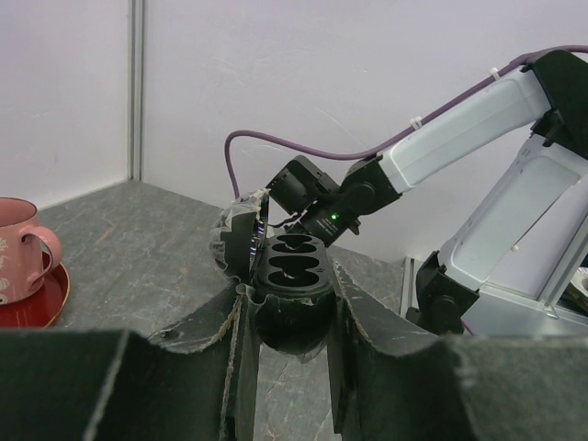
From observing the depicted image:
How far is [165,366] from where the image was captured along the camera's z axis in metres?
0.043

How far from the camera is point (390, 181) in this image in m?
0.425

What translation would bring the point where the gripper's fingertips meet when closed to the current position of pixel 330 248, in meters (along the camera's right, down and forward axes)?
(0.070, 0.040, 0.646)

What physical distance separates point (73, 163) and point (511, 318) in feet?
3.128

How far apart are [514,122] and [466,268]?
0.590ft

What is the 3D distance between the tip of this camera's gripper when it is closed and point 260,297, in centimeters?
4.1

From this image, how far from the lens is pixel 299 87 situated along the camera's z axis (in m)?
0.763

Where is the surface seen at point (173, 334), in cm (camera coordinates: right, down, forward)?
(-2.6, 2.4, 7.4)

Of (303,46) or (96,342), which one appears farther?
(303,46)

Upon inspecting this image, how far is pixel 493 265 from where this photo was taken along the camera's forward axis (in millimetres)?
436

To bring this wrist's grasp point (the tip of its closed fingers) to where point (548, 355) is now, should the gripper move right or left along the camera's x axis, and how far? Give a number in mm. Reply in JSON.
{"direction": "right", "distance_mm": 25}

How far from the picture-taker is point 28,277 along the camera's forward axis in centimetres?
46.2

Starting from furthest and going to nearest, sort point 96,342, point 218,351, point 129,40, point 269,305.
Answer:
point 129,40 > point 269,305 > point 218,351 > point 96,342

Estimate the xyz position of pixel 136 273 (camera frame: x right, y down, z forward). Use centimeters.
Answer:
(-26.4, 8.4, 58.0)

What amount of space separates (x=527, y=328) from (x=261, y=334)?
0.717 m

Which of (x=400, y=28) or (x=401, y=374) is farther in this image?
(x=400, y=28)

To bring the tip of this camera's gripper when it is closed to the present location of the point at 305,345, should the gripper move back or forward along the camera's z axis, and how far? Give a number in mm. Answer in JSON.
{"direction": "back", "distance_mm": 41}

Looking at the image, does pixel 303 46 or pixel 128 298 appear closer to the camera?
pixel 128 298

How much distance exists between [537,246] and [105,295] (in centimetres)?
79.3

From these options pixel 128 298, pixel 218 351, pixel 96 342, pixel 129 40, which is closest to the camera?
pixel 96 342

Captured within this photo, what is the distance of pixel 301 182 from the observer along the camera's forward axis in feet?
1.530

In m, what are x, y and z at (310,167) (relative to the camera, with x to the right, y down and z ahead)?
(0.014, -0.071, 0.472)

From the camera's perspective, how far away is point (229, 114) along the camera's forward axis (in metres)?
0.833

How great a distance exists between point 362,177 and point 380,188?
26 millimetres

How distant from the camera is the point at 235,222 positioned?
12.2 centimetres

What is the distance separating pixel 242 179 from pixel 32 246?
0.482 meters

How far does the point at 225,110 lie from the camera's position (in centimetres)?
83.2
